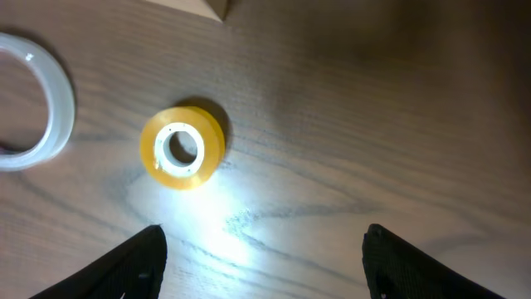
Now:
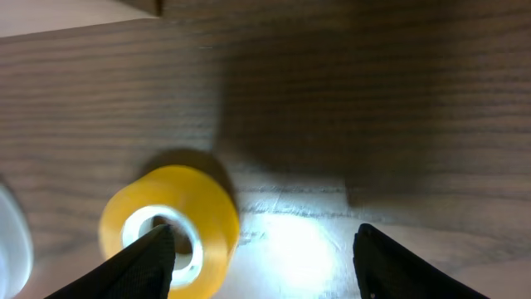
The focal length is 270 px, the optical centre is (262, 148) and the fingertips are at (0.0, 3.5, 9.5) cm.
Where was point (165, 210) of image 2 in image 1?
[189, 128]
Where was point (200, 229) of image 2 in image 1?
[205, 147]
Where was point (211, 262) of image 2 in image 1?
[203, 170]
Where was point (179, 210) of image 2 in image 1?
[197, 131]
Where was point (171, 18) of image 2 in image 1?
[228, 25]
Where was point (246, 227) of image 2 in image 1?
[226, 158]
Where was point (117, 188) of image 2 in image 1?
[155, 110]
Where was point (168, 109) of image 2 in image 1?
[207, 73]
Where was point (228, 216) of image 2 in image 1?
[221, 146]
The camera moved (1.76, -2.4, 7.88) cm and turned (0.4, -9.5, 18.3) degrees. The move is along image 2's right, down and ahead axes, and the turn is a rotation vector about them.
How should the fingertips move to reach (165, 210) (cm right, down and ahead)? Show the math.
In image 1: (189, 128)
Lens distortion: small
Without the rotation = (189, 128) rotated by (-0.4, 9.5, -18.3) degrees = (232, 147)
Disparity in x = 232 - 165 = 67 px
Pixels from centre = 232 - 262 = -30 px
Depth = (focal length × move right - pixels from centre × move ahead) / disparity = (270 × 1.76 - (-30) × 7.88) / 67 = (475.2 - (-236.4)) / 67 = 711.6 / 67 = 10.6 cm
Right of the camera = (x - centre x) × depth / focal length = (165 - 262) × 10.6 / 270 = -3.8 cm
Down from the camera = (y - centre y) × depth / focal length = (210 - 148) × 10.6 / 270 = 2.4 cm
From the fingertips = (right, down, depth) - fingertips = (-3.8, 2.4, 10.6) - (0.0, 3.5, 9.5) = (-3.8, -1.1, 1.1) cm
Between the fingers? maybe
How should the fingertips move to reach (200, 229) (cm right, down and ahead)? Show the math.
In image 1: (205, 147)
Lens distortion: small
Without the rotation = (205, 147) rotated by (-0.4, 9.5, -18.3) degrees = (253, 159)
Disparity in y = 159 - 229 = -70 px
Pixels from centre = 159 - 148 = 11 px
Depth = (focal length × move down - pixels from centre × move ahead) / disparity = (270 × (-2.4) - 11 × 7.88) / (-70) = (-648 - 86.68) / (-70) = -734.68 / (-70) = 10.5 cm
Right of the camera = (x - centre x) × depth / focal length = (200 - 262) × 10.5 / 270 = -2.4 cm
Down from the camera = (y - centre y) × depth / focal length = (229 - 148) × 10.5 / 270 = 3.1 cm
From the fingertips = (right, down, depth) - fingertips = (-2.4, 3.1, 10.5) - (0.0, 3.5, 9.5) = (-2.4, -0.4, 1.0) cm
Between the fingers? maybe
